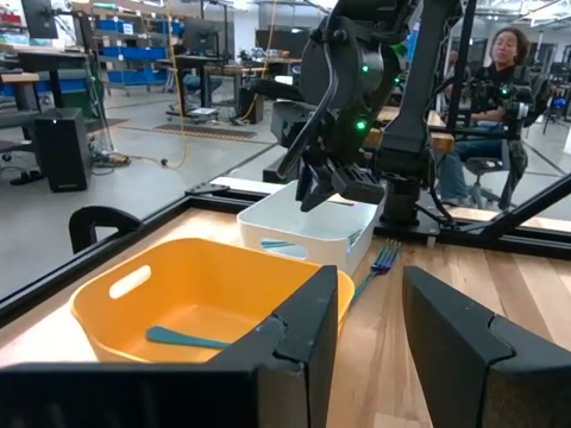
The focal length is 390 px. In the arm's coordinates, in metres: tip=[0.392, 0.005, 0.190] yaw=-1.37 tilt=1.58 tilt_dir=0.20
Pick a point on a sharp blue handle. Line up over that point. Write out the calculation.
Sharp blue handle: pixel (161, 334)
Going straight down, the gripper lands: below the image
Offset right in the image: about -0.168 m
Offset up in the image: about 0.212 m
Image right, in the arm's axes = (cos(yaw), sin(yaw)) = (cos(-1.37), sin(-1.37)) = (0.199, -0.980)
Image up, in the arm's axes = (-sin(yaw), cos(yaw)) = (0.980, 0.199)
Move = offset right * image right + offset up * image up = -0.168 * (0.199, -0.980) + 0.212 * (0.980, 0.199) = (0.174, 0.207) m
New position = tip + move = (0.392, 0.005) + (0.174, 0.207) = (0.566, 0.212) m
Distance to move = sqrt(0.174^2 + 0.207^2) = 0.270 m
Lined up before moving (within 0.02 m)? 0.270 >= 0.02, so no
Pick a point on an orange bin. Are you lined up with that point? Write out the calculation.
Orange bin: pixel (200, 287)
Going straight down, the gripper lands: below the image
Offset right in the image: about -0.147 m
Offset up in the image: about 0.262 m
Image right, in the arm's axes = (cos(yaw), sin(yaw)) = (cos(-1.37), sin(-1.37)) = (0.199, -0.980)
Image up, in the arm's axes = (-sin(yaw), cos(yaw)) = (0.980, 0.199)
Move = offset right * image right + offset up * image up = -0.147 * (0.199, -0.980) + 0.262 * (0.980, 0.199) = (0.228, 0.196) m
New position = tip + move = (0.392, 0.005) + (0.228, 0.196) = (0.620, 0.201) m
Distance to move = sqrt(0.228^2 + 0.196^2) = 0.301 m
Lined up (within 0.02 m)? 0.301 >= 0.02, so no
